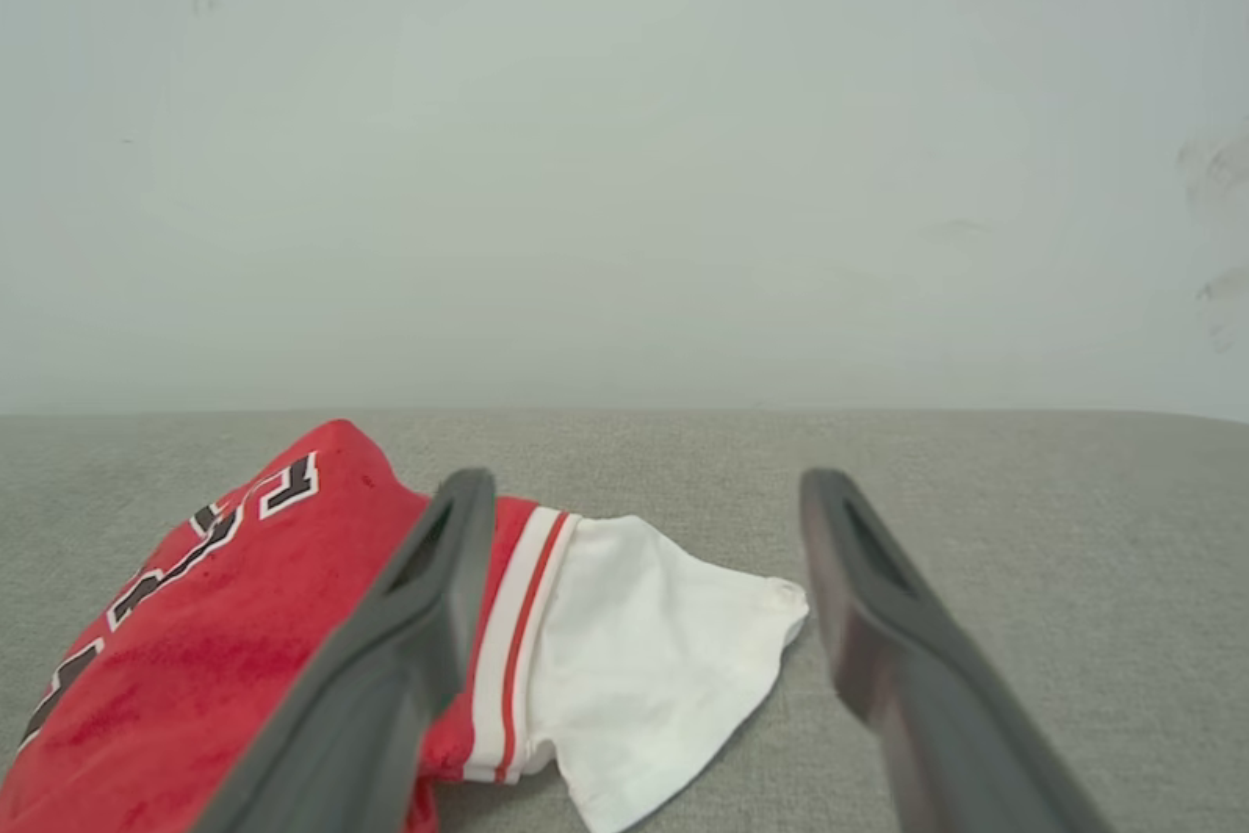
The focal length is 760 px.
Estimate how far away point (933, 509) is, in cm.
35.9
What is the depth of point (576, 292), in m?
0.618
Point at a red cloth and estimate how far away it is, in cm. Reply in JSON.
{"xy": [179, 669], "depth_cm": 20.4}
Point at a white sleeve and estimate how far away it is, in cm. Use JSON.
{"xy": [665, 638], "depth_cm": 28.2}
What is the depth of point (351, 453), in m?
0.257
